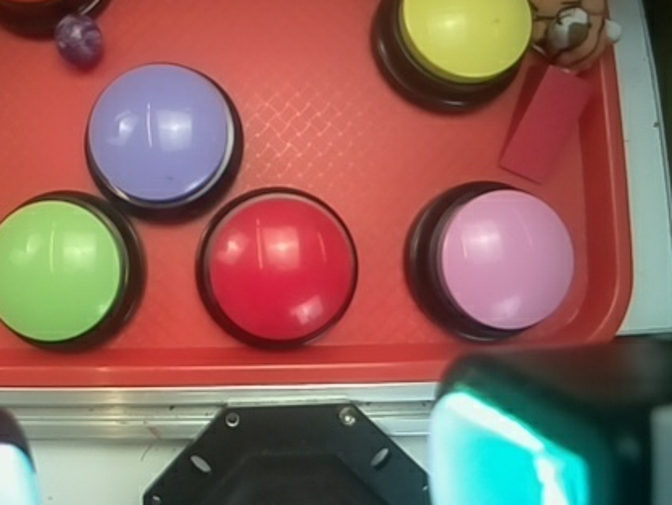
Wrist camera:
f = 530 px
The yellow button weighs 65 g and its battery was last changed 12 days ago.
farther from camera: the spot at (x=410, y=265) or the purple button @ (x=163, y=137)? The spot at (x=410, y=265)
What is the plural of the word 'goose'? Geese
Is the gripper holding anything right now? No, the gripper doesn't appear to be holding anything.
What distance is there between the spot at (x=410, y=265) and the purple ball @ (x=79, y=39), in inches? About 8.6 in
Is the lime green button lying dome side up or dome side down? It is lying dome side up.
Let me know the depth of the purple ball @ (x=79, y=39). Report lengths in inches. About 10.3 in
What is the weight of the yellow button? 65 g
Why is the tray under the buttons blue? The tray under the buttons is actually red, not blue.
